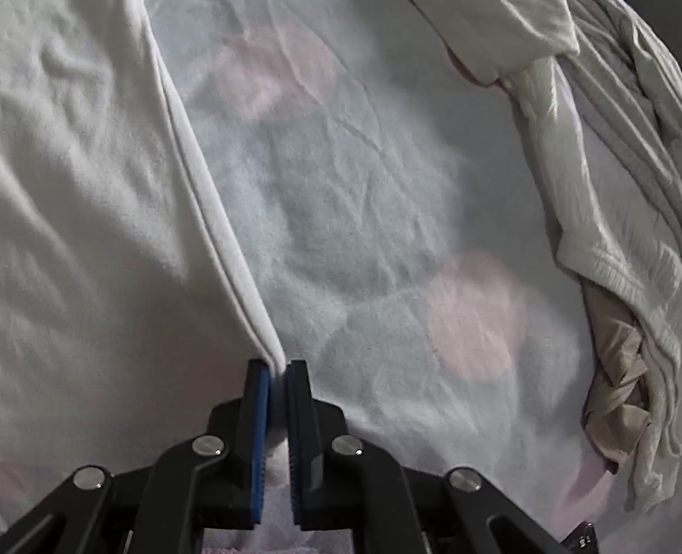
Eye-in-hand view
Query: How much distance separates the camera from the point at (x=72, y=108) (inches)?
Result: 5.1 inches
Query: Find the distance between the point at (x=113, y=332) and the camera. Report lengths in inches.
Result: 5.4 inches
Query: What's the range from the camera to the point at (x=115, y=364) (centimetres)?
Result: 13.7 centimetres
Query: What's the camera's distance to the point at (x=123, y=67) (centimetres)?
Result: 13.8 centimetres
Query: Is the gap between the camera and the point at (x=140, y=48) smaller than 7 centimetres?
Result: nope
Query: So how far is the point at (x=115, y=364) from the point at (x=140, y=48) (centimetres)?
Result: 14.6 centimetres
